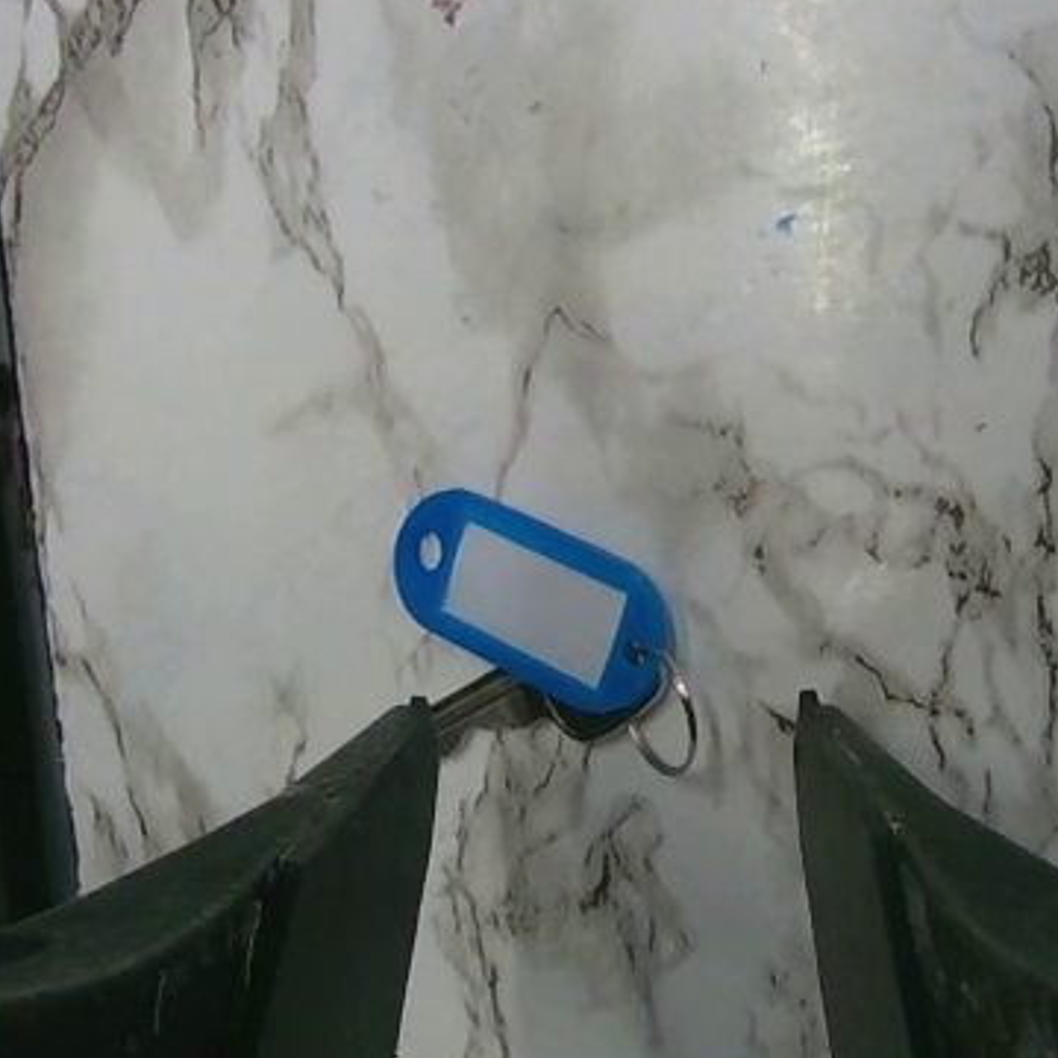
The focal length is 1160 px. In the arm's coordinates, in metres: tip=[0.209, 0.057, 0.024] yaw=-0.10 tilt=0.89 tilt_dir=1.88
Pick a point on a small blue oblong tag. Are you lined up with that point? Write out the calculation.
Small blue oblong tag: at (518, 592)
Where the gripper would land if lowered vertically: (664, 714)
Gap right in the picture ≈ -0.023 m
Gap up in the picture ≈ 0.017 m
Picture right, in the arm's axes = (cos(yaw), sin(yaw)) = (cos(-0.10), sin(-0.10)) = (0.995, -0.100)
Picture up, in the arm's axes = (-sin(yaw), cos(yaw)) = (0.100, 0.995)
Move = gap right * picture right + gap up * picture up = -0.023 * (0.995, -0.100) + 0.017 * (0.100, 0.995) = (-0.021, 0.019) m
New position = tip + move = (0.209, 0.057) + (-0.021, 0.019) = (0.188, 0.076) m
Distance to move = sqrt((-0.021)^2 + 0.019^2) = 0.028 m
Lined up (within 0.02 m)? 0.028 >= 0.02, so no
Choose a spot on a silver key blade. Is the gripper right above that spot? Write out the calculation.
Silver key blade: at (492, 700)
Where the gripper would land if lowered vertically: (664, 714)
Gap right in the picture ≈ -0.029 m
Gap up in the picture ≈ -0.001 m
Picture right, in the arm's axes = (cos(yaw), sin(yaw)) = (cos(-0.10), sin(-0.10)) = (0.995, -0.100)
Picture up, in the arm's axes = (-sin(yaw), cos(yaw)) = (0.100, 0.995)
Move = gap right * picture right + gap up * picture up = -0.029 * (0.995, -0.100) + (-0.001) * (0.100, 0.995) = (-0.029, 0.002) m
New position = tip + move = (0.209, 0.057) + (-0.029, 0.002) = (0.180, 0.059) m
Distance to move = sqrt((-0.029)^2 + 0.002^2) = 0.029 m
Lined up (within 0.02 m)? 0.029 >= 0.02, so no
